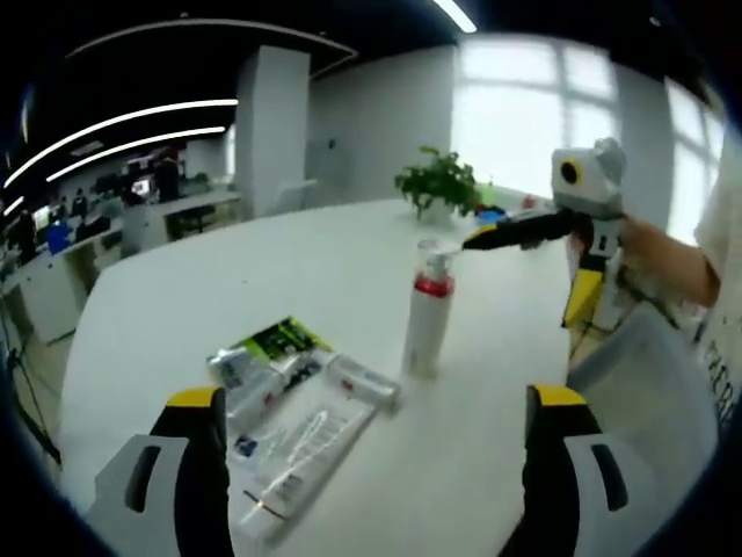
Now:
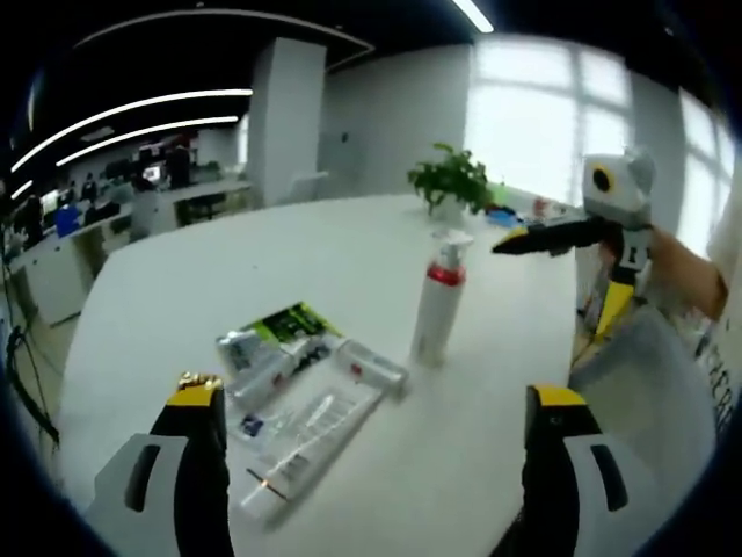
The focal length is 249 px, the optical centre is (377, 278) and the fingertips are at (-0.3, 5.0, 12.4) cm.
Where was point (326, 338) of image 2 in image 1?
[316, 354]
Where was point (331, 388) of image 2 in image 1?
[322, 405]
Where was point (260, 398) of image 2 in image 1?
[252, 418]
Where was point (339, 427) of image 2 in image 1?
[332, 445]
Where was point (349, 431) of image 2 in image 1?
[342, 448]
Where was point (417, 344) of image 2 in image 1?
[409, 356]
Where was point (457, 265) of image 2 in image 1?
[444, 275]
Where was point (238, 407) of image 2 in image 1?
[231, 428]
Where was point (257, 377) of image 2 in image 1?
[249, 397]
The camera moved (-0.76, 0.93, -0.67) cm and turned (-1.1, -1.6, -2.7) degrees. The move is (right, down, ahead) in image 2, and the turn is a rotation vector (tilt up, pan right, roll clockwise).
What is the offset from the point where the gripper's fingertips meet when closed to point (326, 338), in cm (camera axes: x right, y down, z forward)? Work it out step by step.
Same point in image 1: (316, 354)
Lens distortion: small
Corrected for the turn = (316, 354) rotated by (1.1, 1.6, 2.7) degrees = (320, 346)
Parallax in y = 346 − 338 = 8 px, too small to triangulate
Depth by eye ≈ 30.1 cm
Right of the camera ≈ -6.4 cm
Down from the camera ≈ 7.4 cm
Offset = (right, down, depth) − fingertips = (-6.4, 7.4, 30.1) − (-0.3, 5.0, 12.4) = (-6.1, 2.4, 17.7) cm
Between the fingers? no
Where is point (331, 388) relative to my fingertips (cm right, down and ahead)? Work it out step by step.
Same point in image 1: (322, 405)
Lens distortion: too large to triangulate
Depth by eye ≈ 24.4 cm
Right of the camera ≈ -4.9 cm
Down from the camera ≈ 11.7 cm
Offset = (right, down, depth) − fingertips = (-4.9, 11.7, 24.4) − (-0.3, 5.0, 12.4) = (-4.6, 6.7, 12.0) cm
Between the fingers? no
